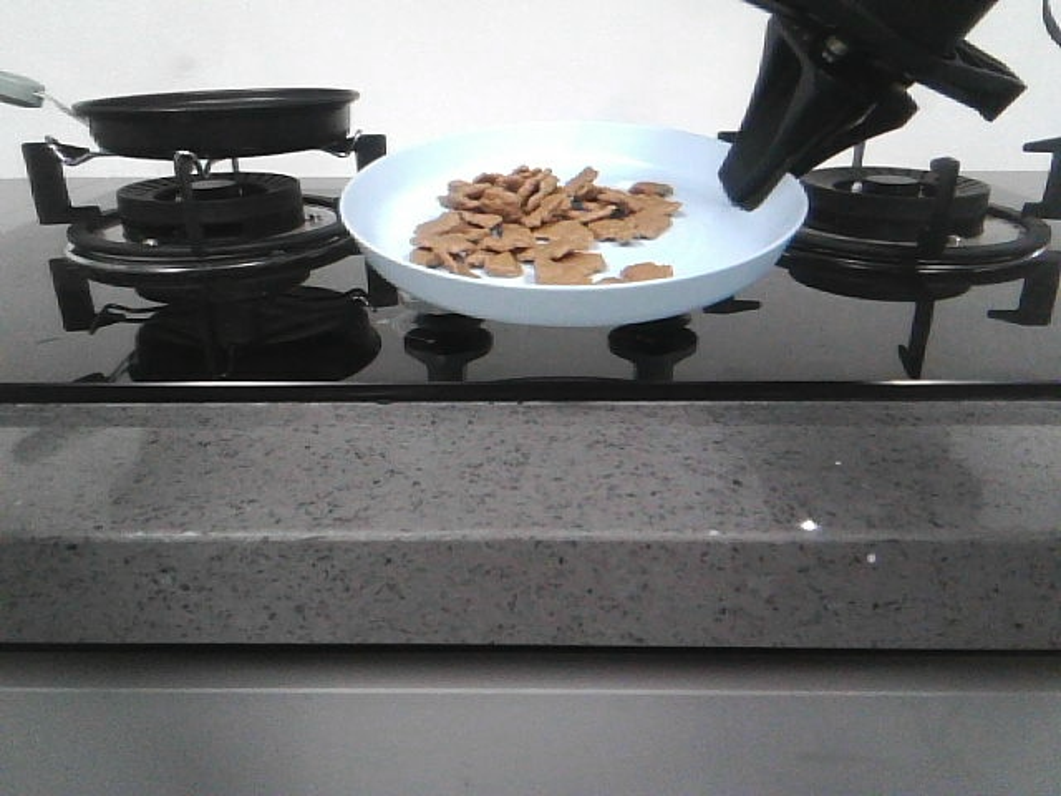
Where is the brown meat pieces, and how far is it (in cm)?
(542, 224), 32.8 cm
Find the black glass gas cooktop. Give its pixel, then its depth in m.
(169, 284), 0.453 m
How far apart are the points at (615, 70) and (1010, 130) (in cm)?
37.5
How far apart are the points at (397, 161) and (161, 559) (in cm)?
20.8
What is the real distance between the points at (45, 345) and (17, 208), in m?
0.144
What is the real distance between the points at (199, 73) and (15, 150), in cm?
20.4
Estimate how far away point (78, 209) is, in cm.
51.1
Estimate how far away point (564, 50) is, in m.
0.745
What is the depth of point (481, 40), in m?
0.746
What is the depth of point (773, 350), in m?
0.843
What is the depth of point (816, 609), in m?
0.241
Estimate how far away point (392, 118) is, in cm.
77.1
